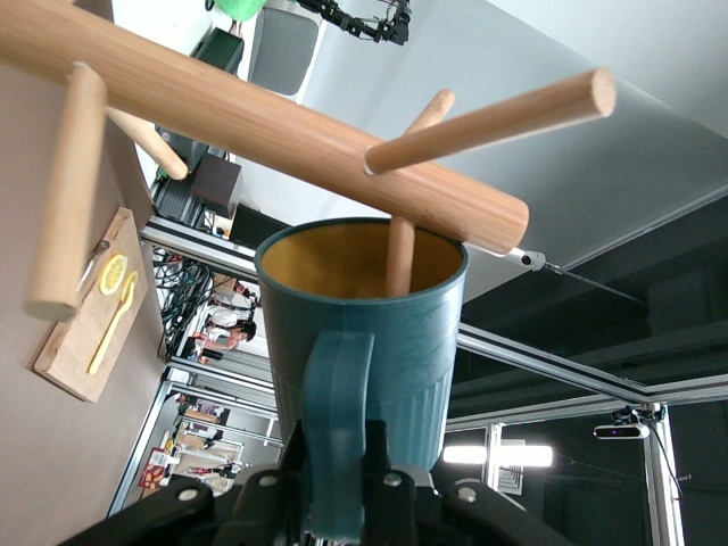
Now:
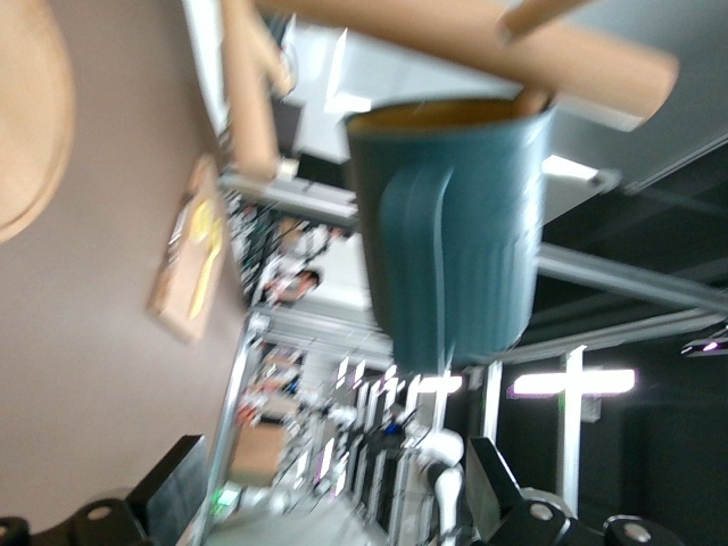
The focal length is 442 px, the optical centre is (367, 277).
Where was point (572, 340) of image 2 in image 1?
[495, 415]
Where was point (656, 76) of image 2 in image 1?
[515, 214]
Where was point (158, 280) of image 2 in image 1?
[52, 332]
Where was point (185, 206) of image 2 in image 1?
[93, 259]
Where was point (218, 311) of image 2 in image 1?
[129, 363]
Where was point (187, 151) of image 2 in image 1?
[106, 201]
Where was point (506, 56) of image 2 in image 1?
[375, 183]
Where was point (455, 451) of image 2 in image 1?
hidden
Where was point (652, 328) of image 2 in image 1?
[565, 408]
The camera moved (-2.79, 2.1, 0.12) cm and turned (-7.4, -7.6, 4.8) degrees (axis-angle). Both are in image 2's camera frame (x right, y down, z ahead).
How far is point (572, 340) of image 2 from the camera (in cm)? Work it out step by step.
Same point in image 1: (495, 415)
Lens distortion: small
Without the rotation = (495, 415) rotated by (7.4, 7.6, -4.8) degrees = (566, 346)
Parallax in x = 566 - 572 = -6 px, too small to triangulate
Depth by eye: about 145.5 cm
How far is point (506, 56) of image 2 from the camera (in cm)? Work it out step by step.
Same point in image 1: (375, 183)
Lens distortion: small
Without the rotation = (375, 183) rotated by (7.4, 7.6, -4.8) degrees = (425, 117)
Parallax in x = 425 - 506 = -81 px
Pixels from centre = 425 - 367 = 58 px
Depth = (focal length * move right - pixels from centre * move ahead) / parallax = (442 * (-2.79) - 58 * 0.12) / (-81) = (-1233.18 - 6.96) / (-81) = -1240.14 / (-81) = 15.3 cm
